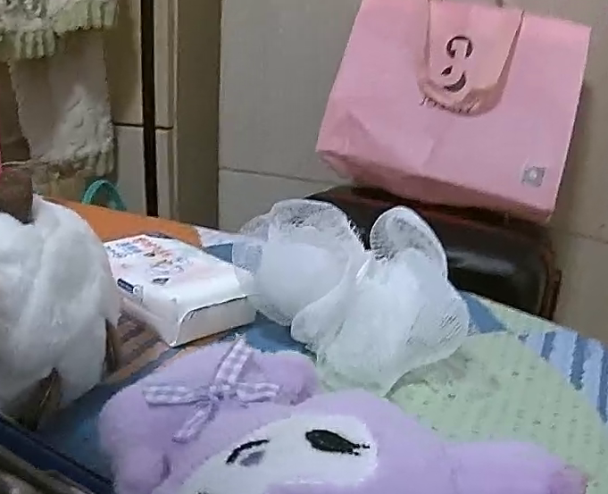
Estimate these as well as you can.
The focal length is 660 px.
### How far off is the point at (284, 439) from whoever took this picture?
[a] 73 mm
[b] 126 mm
[b]

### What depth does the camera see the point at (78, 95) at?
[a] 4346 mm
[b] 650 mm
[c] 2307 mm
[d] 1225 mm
[d]

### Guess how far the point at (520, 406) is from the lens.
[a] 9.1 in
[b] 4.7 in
[a]

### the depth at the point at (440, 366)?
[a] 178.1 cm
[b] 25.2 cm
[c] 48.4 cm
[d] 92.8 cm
[b]

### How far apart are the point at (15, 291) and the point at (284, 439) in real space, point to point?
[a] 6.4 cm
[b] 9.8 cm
[b]

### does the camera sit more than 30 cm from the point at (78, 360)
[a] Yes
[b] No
[b]

